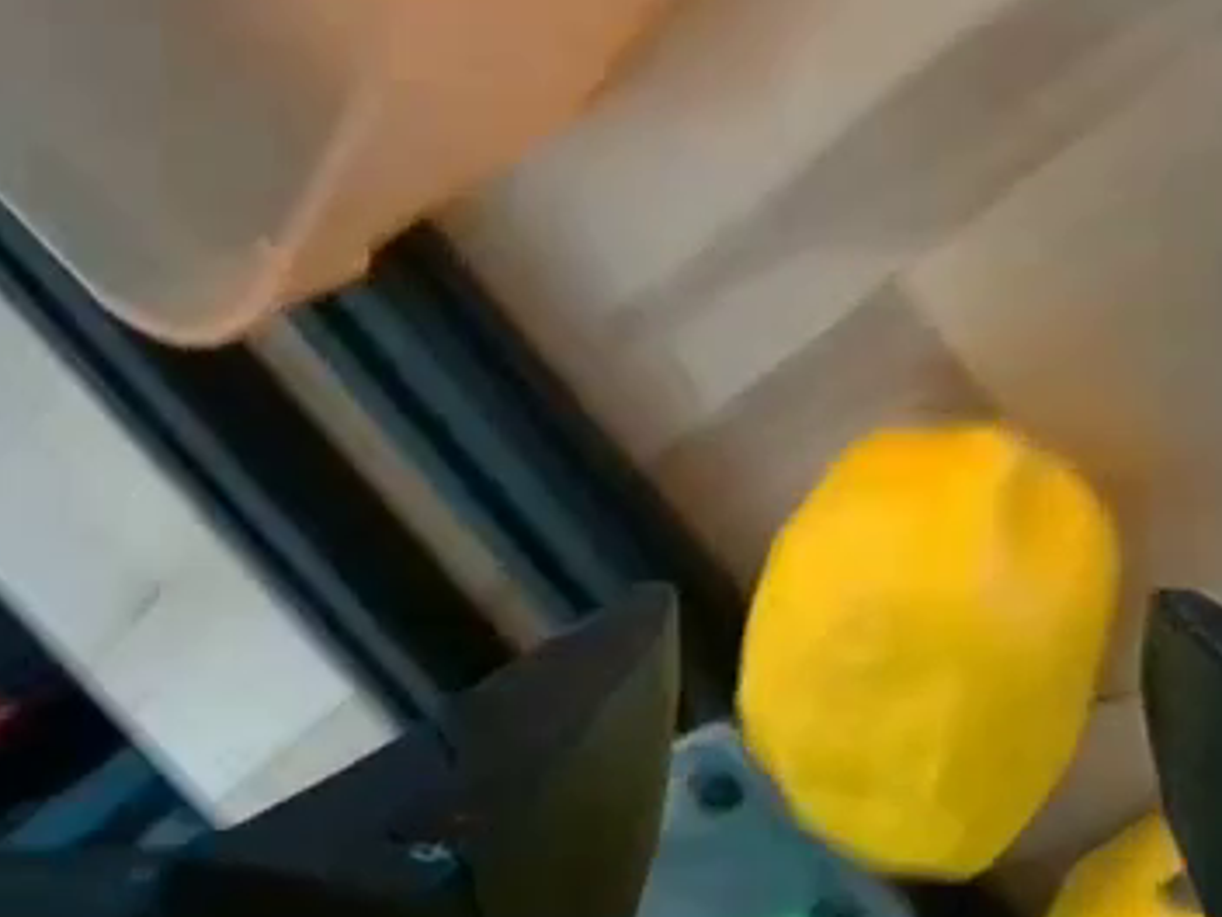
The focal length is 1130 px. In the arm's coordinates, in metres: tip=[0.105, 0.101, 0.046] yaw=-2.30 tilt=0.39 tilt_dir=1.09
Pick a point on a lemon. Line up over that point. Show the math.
Lemon: at (928, 630)
Going straight down, the gripper lands at: (975, 470)
Gap right in the picture: about -0.002 m
Gap up in the picture: about -0.016 m
Picture right, in the arm's axes = (cos(yaw), sin(yaw)) = (cos(-2.30), sin(-2.30)) = (-0.666, -0.746)
Picture up, in the arm's axes = (-sin(yaw), cos(yaw)) = (0.746, -0.666)
Move = gap right * picture right + gap up * picture up = -0.002 * (-0.666, -0.746) + (-0.016) * (0.746, -0.666) = (-0.011, 0.012) m
Goal = tip + move = (0.105, 0.101) + (-0.011, 0.012) = (0.094, 0.113) m
Distance to move = sqrt((-0.011)^2 + 0.012^2) = 0.016 m
Lined up already (within 0.02 m)? 0.016 < 0.02, so yes
